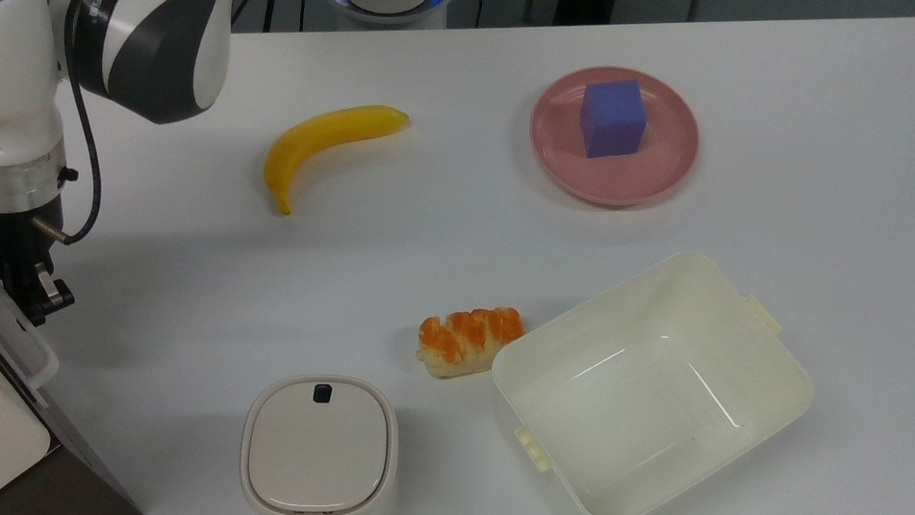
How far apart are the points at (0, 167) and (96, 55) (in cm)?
10.3
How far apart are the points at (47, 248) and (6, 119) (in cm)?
14.4
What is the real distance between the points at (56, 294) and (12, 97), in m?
0.197
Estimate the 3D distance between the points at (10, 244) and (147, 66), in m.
0.188
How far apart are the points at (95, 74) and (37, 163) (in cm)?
7.6
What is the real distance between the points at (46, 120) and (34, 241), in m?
0.114
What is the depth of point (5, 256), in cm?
67.5
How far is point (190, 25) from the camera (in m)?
0.599
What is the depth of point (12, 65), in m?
0.543
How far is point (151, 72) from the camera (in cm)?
59.9
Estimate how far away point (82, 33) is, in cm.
59.6
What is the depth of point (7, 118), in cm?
57.0
